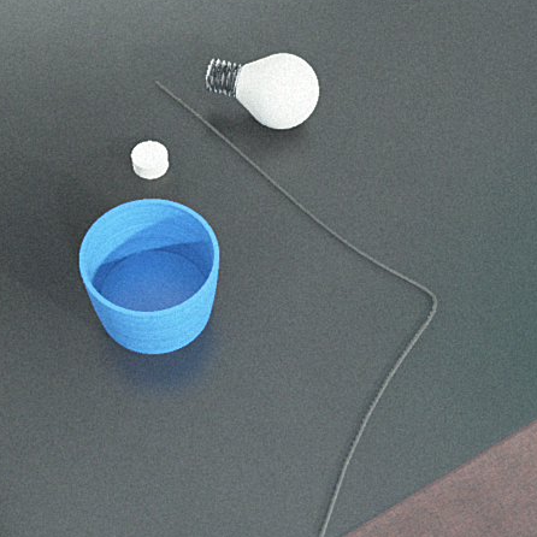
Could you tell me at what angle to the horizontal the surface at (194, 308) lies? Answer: ~89°.
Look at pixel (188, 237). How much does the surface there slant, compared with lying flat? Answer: ~86°.
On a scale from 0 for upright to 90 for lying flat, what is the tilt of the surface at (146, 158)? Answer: ~90°.
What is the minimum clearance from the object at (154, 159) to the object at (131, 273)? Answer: ~68 millimeters.
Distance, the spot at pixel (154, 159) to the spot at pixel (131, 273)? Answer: ~100 millimeters.
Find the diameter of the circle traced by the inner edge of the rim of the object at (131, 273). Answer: ~79 millimeters.
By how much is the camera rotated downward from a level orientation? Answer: ~58°.
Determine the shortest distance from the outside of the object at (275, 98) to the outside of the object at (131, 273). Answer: ~126 millimeters.
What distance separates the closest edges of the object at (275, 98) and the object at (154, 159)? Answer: ~60 millimeters.
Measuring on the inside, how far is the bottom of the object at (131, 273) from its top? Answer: ~51 millimeters.
